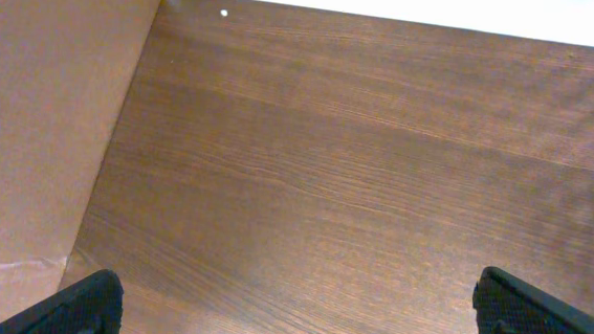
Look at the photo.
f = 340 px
Prompt: Range to the brown cardboard-like wall @ x=47, y=114?
[A] 180.5 centimeters [B] 39.8 centimeters [C] 84.8 centimeters
Response: [B]

Prompt: camera to the spot at pixel x=394, y=115 distance pls
[A] 42.5 centimeters [B] 21.4 centimeters [C] 10.7 centimeters
Response: [A]

Prompt: Say which is nearer to the lens: the spot at pixel x=359, y=16 or the spot at pixel x=583, y=215.
[A] the spot at pixel x=583, y=215 [B] the spot at pixel x=359, y=16
Response: [A]

Prompt: how far away is the spot at pixel x=256, y=264 from the camera in this shot
[A] 19.7 centimeters [B] 28.8 centimeters [C] 42.1 centimeters [D] 13.4 centimeters
Response: [C]

